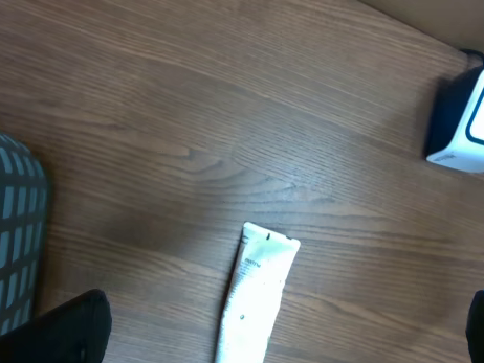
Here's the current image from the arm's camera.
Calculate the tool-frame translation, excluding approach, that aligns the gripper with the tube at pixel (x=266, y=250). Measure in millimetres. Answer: Left 20 millimetres and down 163 millimetres
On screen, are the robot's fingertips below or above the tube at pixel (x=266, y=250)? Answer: Below
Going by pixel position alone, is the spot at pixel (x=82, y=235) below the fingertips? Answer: No
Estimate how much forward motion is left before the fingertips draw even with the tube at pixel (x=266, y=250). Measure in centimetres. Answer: 25.0 centimetres
